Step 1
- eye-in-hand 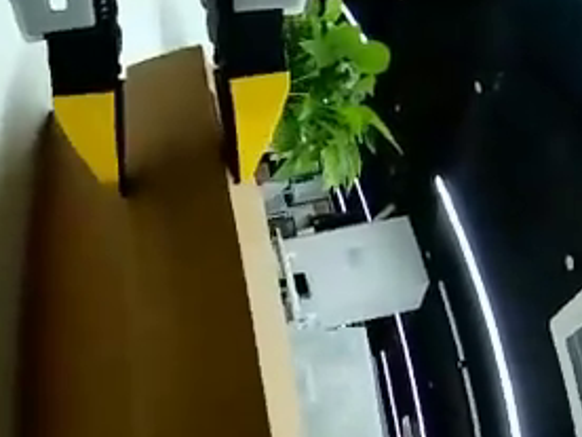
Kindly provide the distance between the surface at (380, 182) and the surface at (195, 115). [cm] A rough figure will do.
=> The 3D distance between the surface at (380, 182) and the surface at (195, 115) comes to 525cm.
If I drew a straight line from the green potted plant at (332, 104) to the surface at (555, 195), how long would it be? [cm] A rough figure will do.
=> The distance separating the green potted plant at (332, 104) and the surface at (555, 195) is roughly 272cm.
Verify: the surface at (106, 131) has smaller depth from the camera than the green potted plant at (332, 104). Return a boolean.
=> True
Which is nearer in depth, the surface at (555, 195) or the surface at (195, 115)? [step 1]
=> The nearer to the camera, of the surface at (555, 195) and the surface at (195, 115), is the surface at (195, 115).
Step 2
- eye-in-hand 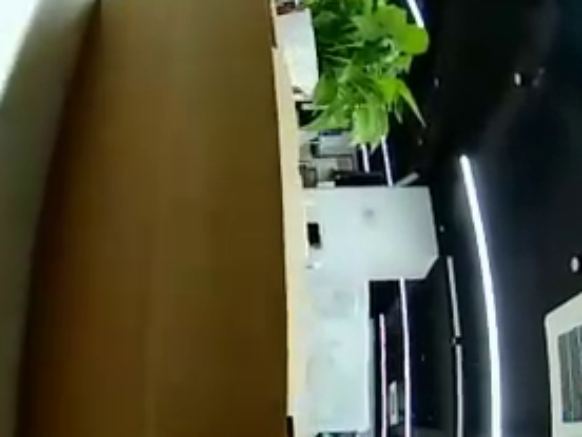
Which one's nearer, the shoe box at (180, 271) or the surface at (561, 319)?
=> Between the shoe box at (180, 271) and the surface at (561, 319), the one more in the foreground is the shoe box at (180, 271).
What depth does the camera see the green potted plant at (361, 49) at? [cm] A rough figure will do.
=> Relative to the camera, the green potted plant at (361, 49) sits at a depth of 76cm.
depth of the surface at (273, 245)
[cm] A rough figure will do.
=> The estimated depth of the surface at (273, 245) from the camera is 12cm.
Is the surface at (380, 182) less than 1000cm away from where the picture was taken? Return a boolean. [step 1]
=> True
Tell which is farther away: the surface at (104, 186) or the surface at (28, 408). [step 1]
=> Of the two, the surface at (104, 186) and the surface at (28, 408), the farther is the surface at (104, 186).
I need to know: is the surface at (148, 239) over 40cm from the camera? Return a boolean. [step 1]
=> False
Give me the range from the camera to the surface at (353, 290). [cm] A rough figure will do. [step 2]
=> Measured from the camera, the surface at (353, 290) is 131cm away.
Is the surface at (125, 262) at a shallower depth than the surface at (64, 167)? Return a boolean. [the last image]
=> True
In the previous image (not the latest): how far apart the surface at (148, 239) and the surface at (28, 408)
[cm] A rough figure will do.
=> The vector from the surface at (148, 239) to the surface at (28, 408) has a length of 8cm.
